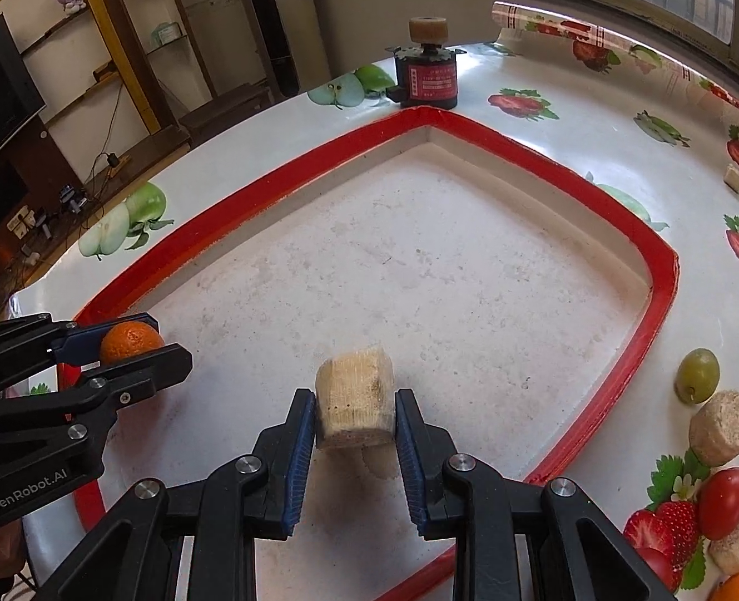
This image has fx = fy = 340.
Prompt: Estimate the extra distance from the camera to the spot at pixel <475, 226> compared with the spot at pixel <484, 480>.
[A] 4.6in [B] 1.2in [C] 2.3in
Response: [A] 4.6in

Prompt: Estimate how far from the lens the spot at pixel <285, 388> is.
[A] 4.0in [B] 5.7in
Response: [B] 5.7in

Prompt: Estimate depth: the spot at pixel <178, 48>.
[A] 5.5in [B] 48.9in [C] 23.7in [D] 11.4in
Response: [B] 48.9in

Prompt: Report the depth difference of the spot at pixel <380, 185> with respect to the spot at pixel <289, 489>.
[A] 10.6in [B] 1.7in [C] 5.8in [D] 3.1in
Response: [C] 5.8in

